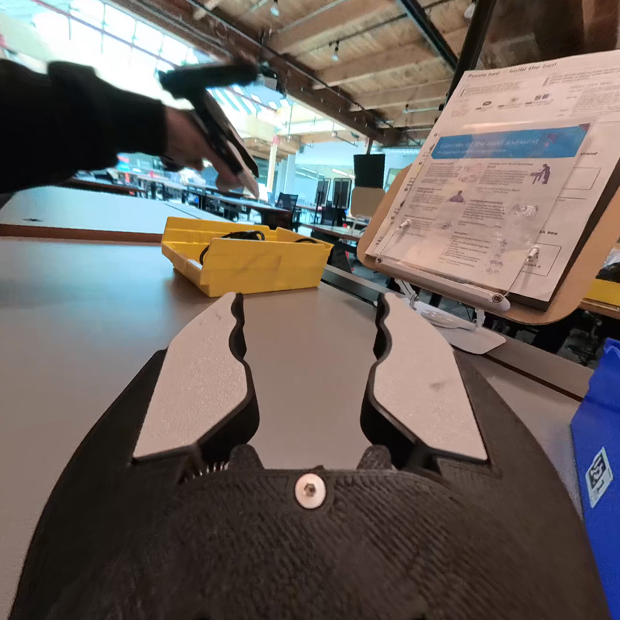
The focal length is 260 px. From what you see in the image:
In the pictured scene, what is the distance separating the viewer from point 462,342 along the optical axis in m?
0.452

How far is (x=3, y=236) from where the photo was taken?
55.1cm

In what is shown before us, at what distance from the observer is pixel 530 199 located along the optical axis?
15.08 inches

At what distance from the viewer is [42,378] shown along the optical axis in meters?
0.219

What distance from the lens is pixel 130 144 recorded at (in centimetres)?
35.2

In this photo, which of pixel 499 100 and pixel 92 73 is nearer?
pixel 92 73

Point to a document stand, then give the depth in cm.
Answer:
(486,208), 41.3 cm

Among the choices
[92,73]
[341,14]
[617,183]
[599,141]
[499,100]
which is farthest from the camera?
[341,14]

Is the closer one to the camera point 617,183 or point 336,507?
point 336,507

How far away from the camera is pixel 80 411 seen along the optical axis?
197 millimetres

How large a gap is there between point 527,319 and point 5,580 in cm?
49.2

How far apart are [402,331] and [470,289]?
1.114ft

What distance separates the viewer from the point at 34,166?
0.305m

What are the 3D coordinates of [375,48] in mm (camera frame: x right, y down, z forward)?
(1097, -4362, 4341)

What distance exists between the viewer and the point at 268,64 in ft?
15.844

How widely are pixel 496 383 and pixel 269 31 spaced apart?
6310 mm

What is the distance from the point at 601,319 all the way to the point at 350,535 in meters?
1.780

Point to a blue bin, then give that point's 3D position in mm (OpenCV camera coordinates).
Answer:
[600,453], at (224, 111, 201)

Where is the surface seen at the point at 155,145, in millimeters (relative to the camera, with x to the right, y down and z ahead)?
(-217, -231, 366)
